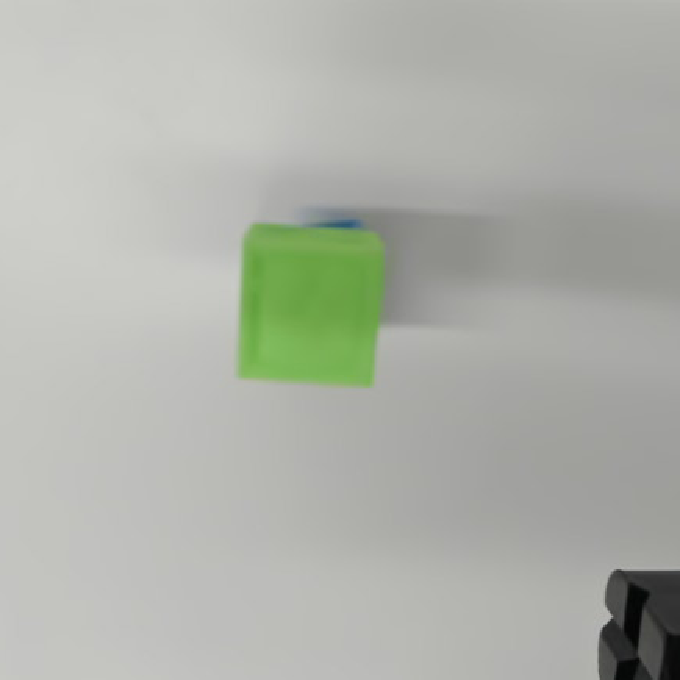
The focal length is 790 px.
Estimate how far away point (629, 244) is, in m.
0.395
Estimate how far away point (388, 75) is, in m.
0.374
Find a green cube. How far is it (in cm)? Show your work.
Location: (313, 280)
Edge pixels: (241, 300), (380, 309)
Size in the image = √((380 - 241)² + (309 - 300)²) = 139 px
Real size ≈ 5.3 cm
Depth = focal length × real size / size in the image = 790 × 5.3 / 139 = 30.1 cm
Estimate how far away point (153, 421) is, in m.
0.427
